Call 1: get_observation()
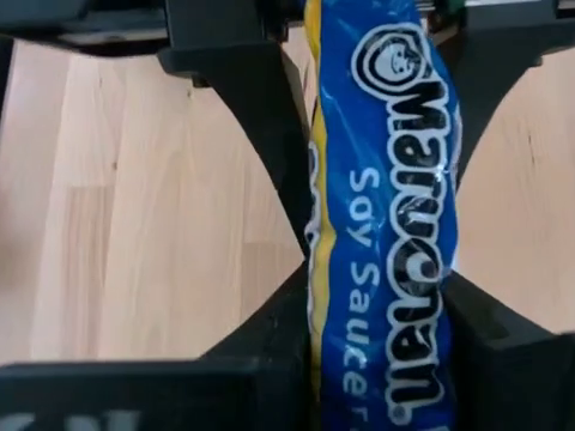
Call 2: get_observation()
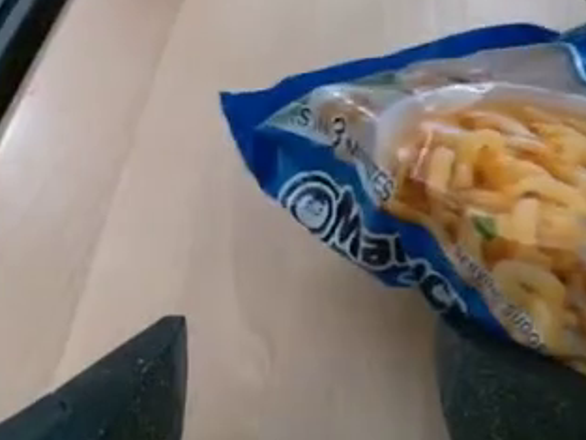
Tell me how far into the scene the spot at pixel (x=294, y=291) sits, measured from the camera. 13.1cm
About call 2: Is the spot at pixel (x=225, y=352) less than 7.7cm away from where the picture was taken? No
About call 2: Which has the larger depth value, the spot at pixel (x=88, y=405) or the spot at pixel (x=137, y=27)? The spot at pixel (x=137, y=27)
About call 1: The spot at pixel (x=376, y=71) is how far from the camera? 6.8cm
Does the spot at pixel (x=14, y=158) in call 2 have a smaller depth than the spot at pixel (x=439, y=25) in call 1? No
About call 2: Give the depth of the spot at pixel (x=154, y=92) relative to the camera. 18.4cm
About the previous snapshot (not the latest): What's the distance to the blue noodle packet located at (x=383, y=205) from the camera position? 6.6cm
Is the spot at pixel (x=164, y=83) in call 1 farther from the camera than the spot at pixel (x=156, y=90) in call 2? Yes
